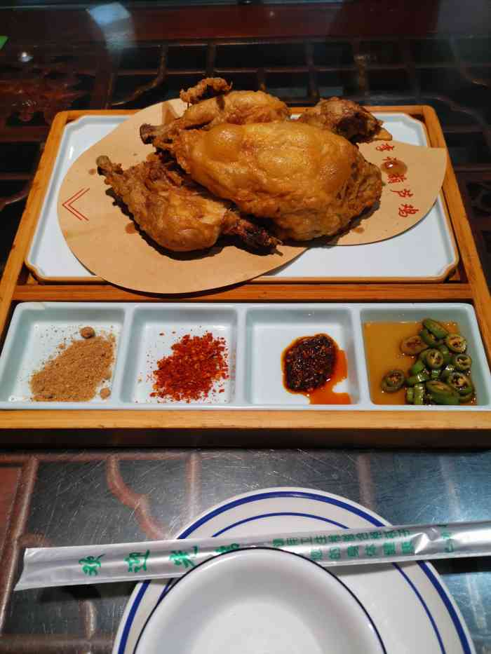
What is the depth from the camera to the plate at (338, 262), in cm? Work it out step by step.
Opposite edges: (40, 208), (445, 208)
Physical size across the line of sight ≈ 34.6 cm
Apparent size = 445 - 40 = 405 px
Focal length ≈ 510 px
Depth = focal length * physical size / apparent size = 510 * 34.6 / 405 = 43.6 cm
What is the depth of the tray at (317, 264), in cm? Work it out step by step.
Opposite edges: (37, 219), (448, 216)
Physical size across the line of sight ≈ 35.2 cm
Apparent size = sqrt((448 - 37)^2 + (219 - 216)^2) = 411 px
Depth = focal length * physical size / apparent size = 510 * 35.2 / 411 = 43.7 cm
